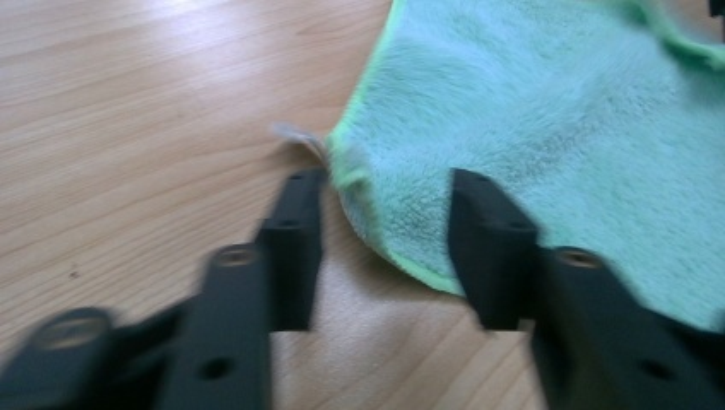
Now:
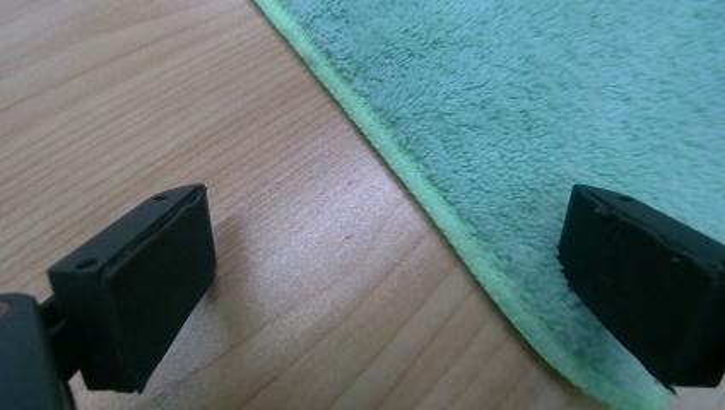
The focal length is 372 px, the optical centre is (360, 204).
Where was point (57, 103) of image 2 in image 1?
[161, 206]
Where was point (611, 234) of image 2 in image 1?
on the gripper
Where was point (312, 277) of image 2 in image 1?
[359, 363]
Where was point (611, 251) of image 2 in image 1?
on the gripper
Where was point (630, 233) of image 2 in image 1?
on the gripper
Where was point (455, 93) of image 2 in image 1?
hidden
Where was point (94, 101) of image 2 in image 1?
[191, 207]
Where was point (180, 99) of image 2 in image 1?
[258, 211]
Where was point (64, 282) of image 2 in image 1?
on the gripper
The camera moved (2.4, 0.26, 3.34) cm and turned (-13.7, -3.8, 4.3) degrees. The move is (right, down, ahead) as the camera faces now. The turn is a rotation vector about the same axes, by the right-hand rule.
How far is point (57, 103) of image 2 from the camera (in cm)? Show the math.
In image 1: (161, 206)
Lens distortion: small
With the camera's turn undone = (161, 206) rotated by (13.7, 3.8, -4.3) degrees = (185, 131)
Parallax in x = 185 − 57 = 128 px
Pixels from centre = 185 − 360 = -175 px
Depth = (focal length × move right − pixels from centre × move ahead) / parallax = (372 × 2.4 − (-175) × 3.34) / 128 = (892.8 − (-584.5)) / 128 = 1477.3 / 128 = 11.5 cm
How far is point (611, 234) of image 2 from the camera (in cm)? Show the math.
In image 1: it moves with the camera, so can't triangulate
Estimated depth ≈ 7.3 cm
